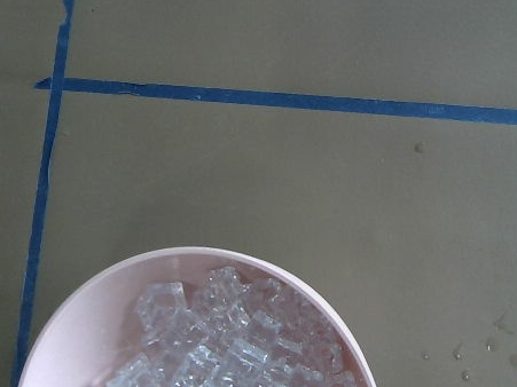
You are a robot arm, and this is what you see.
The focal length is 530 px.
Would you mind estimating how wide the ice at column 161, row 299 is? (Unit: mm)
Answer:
33
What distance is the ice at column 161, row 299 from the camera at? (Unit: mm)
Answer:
334
